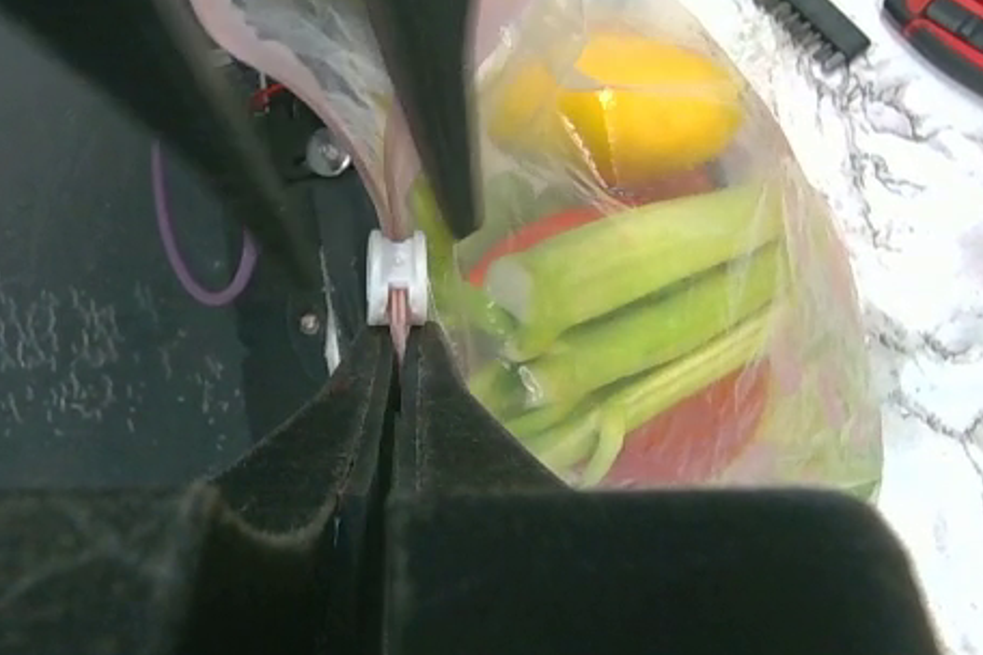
To be level with the bag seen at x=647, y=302, the gripper must still advance 1.5 inches.
From the fingertips, the distance to the red-and-black pocket knife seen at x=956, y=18 comes to 14.5 inches.
Compared with the fingertips, the bag sits off to the side by 2.2 inches to the right.
